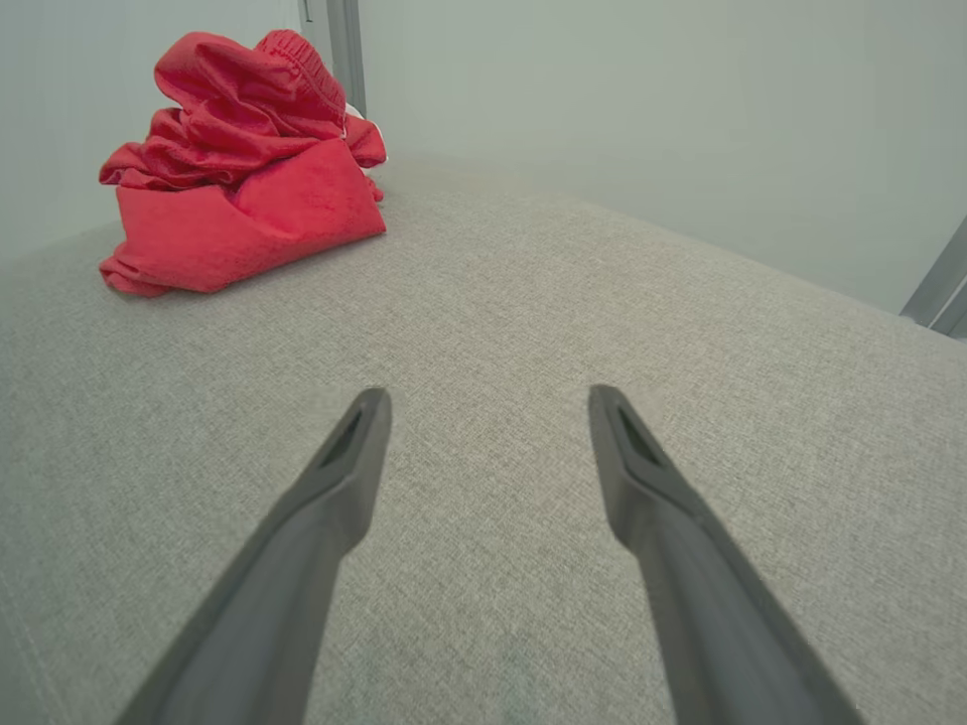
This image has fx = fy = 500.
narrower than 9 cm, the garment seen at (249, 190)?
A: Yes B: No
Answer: B
